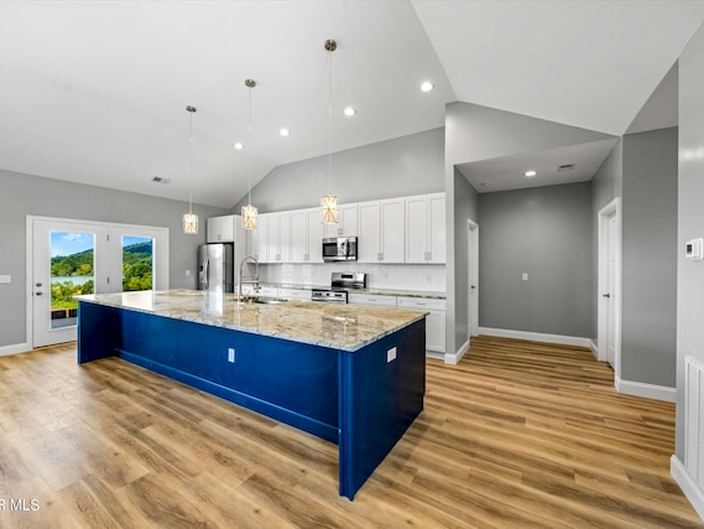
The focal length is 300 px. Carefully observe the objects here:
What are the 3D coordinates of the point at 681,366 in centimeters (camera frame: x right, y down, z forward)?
(203, 62, 170)

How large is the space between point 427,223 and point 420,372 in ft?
7.66

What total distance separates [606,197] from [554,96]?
1536 mm

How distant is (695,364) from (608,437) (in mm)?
966

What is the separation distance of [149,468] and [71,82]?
4097 millimetres

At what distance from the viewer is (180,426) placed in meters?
2.48

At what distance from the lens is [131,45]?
3.01 metres

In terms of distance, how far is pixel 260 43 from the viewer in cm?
297

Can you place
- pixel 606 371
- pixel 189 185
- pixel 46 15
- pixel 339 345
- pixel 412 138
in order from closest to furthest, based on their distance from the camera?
1. pixel 339 345
2. pixel 46 15
3. pixel 606 371
4. pixel 412 138
5. pixel 189 185

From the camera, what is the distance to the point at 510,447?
6.79 ft

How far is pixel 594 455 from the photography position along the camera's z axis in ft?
6.38

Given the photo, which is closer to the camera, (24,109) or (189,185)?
(24,109)

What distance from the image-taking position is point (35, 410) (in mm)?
2831

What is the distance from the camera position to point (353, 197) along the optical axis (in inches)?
212

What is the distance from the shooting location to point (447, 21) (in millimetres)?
2413

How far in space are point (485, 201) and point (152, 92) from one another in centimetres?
511

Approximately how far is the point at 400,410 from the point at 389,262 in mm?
2731

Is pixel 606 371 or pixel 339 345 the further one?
pixel 606 371

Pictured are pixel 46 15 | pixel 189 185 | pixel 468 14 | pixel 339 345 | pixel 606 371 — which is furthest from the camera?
pixel 189 185

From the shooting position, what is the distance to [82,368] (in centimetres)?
394

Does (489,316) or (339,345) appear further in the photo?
(489,316)

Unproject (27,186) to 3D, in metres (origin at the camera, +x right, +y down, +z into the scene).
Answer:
(-4.85, -1.17, 4.81)

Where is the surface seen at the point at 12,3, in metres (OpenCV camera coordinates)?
(-2.71, -2.10, 2.58)
